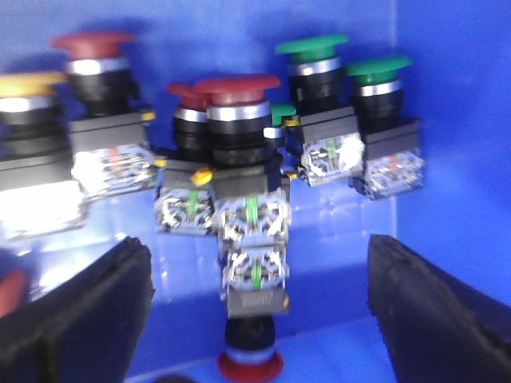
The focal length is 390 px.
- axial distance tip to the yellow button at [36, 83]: 77 millimetres.
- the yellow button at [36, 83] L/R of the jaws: Left.
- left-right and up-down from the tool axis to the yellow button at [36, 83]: Left: 93 millimetres and up: 49 millimetres.
